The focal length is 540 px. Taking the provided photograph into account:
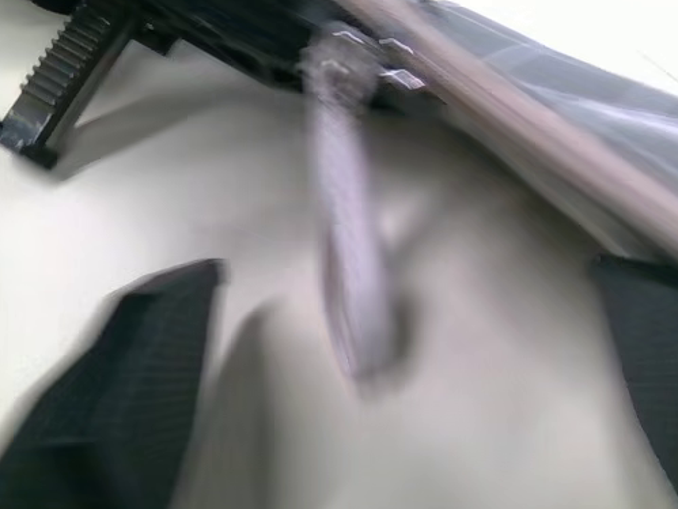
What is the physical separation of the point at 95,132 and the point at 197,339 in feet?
0.282

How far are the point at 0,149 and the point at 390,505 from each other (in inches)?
4.98

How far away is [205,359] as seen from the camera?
0.284 ft

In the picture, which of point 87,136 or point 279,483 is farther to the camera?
point 87,136

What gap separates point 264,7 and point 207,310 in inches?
2.42

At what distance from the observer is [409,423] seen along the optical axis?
0.355 feet

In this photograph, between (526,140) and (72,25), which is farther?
(72,25)

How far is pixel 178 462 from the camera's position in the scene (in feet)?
0.250

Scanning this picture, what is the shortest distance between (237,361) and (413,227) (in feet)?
0.173

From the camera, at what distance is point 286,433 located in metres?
0.104

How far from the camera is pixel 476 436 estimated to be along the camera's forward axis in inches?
4.20

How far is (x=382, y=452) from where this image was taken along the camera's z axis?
0.104 metres

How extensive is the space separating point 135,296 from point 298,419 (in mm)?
44

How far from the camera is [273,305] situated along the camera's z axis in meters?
0.119

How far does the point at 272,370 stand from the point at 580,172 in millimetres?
70

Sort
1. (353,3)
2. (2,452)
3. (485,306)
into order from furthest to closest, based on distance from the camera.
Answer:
(485,306)
(353,3)
(2,452)

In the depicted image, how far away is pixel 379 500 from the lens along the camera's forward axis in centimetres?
9.9

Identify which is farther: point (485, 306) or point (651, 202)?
point (485, 306)

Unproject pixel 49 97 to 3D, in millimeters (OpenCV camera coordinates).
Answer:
(-68, -37, 127)

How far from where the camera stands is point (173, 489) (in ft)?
0.244

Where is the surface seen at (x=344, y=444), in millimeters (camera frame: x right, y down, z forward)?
(1, 37, 104)

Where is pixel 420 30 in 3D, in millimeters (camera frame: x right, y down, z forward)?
(13, -36, 84)

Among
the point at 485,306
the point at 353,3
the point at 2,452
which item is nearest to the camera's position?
the point at 2,452
